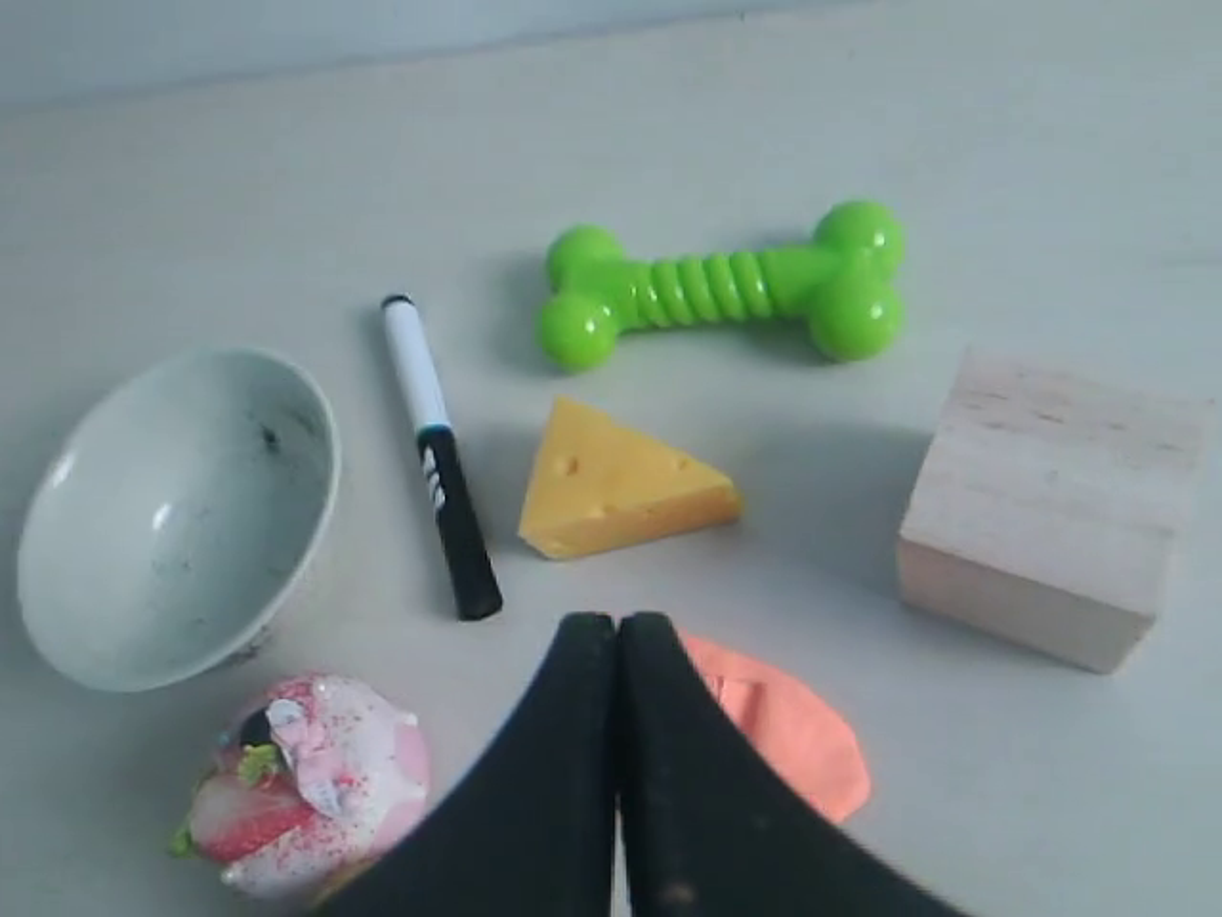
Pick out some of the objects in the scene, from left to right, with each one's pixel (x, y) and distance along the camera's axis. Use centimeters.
1. white bowl: [170, 528], 38.0 cm
2. strawberry cupcake: [321, 776], 28.1 cm
3. black and white marker: [476, 591], 32.9 cm
4. yellow cheese wedge: [598, 484], 30.9 cm
5. orange cloth: [797, 732], 28.0 cm
6. green bone toy: [839, 281], 32.1 cm
7. wooden block: [1049, 511], 23.7 cm

